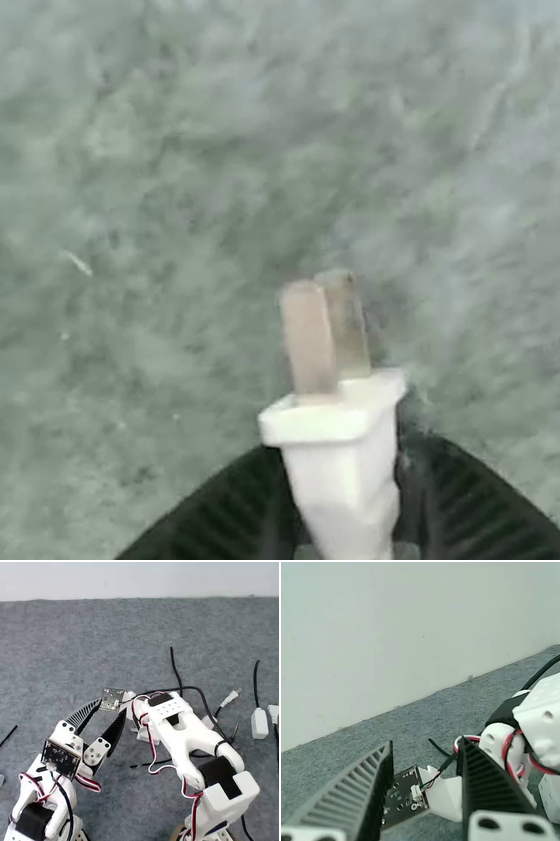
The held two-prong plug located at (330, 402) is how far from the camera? 104 mm
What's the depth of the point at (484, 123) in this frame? 107 mm
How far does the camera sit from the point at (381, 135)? 108 mm
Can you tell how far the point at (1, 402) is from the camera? 121 mm
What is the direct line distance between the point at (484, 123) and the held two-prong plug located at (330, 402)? 45 mm
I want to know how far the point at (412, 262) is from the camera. 114 mm
